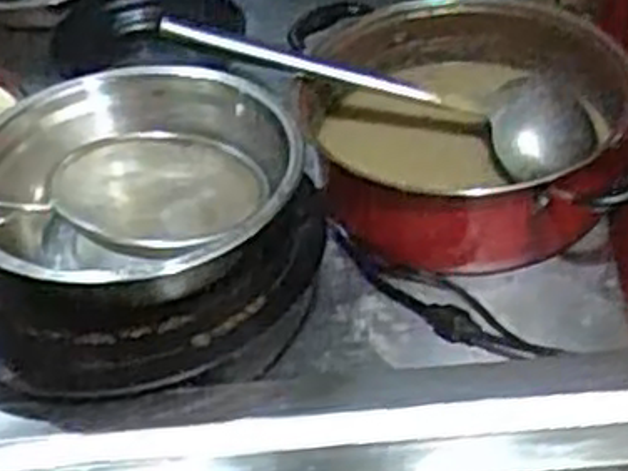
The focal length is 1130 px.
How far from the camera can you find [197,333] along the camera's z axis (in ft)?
2.372

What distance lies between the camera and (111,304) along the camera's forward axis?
0.737m

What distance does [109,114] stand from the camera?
85.5 centimetres

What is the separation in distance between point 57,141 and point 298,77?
0.197 m

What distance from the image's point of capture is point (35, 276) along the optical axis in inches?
26.59

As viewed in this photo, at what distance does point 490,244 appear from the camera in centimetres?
84.0

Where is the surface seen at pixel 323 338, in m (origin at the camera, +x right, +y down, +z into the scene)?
(0.007, 0.073, 0.807)

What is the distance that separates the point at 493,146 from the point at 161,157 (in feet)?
0.855

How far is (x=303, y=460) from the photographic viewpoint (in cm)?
66.5

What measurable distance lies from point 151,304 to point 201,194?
105mm

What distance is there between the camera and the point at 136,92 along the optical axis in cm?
84.4

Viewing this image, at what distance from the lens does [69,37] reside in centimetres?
113.4

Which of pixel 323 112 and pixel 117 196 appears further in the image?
pixel 323 112

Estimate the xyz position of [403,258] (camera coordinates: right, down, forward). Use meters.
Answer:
(0.068, 0.017, 0.853)

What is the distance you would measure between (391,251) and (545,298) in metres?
0.119

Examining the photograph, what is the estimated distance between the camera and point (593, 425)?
66.0cm

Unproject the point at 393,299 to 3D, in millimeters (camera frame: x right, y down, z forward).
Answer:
(58, 47, 822)

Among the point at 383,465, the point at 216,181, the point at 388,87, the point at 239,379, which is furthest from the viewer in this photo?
the point at 388,87

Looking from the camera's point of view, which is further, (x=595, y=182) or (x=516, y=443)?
(x=595, y=182)

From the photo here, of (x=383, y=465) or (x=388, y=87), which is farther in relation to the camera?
(x=388, y=87)

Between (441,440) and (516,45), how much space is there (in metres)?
0.434

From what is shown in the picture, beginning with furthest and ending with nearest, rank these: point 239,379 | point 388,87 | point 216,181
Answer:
point 388,87 → point 216,181 → point 239,379

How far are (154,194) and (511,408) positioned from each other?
0.308 metres
